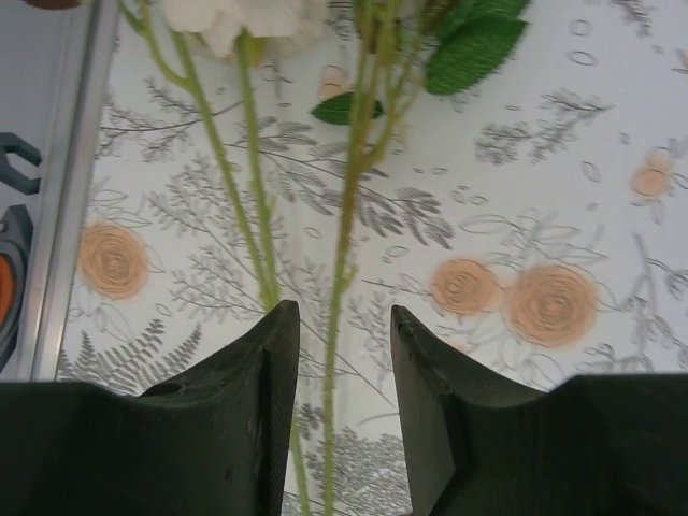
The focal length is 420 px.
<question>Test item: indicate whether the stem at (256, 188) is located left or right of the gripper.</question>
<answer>left</answer>
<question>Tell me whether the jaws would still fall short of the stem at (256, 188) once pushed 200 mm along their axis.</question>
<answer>no</answer>
